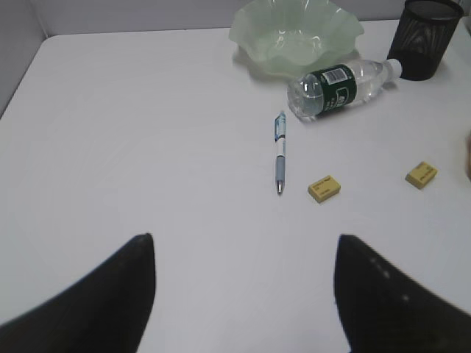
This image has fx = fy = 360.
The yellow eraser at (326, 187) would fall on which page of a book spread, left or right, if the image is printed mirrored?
left

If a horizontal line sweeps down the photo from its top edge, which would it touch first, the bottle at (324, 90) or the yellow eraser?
the bottle

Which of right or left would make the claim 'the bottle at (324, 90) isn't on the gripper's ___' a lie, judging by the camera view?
right

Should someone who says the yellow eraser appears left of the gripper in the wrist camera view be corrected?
yes

